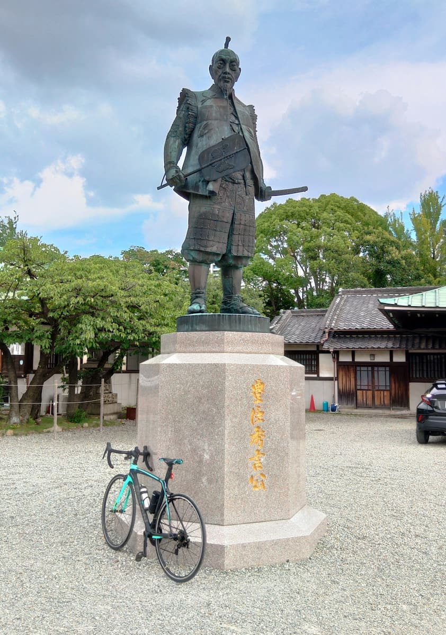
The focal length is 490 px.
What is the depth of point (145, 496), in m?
3.953
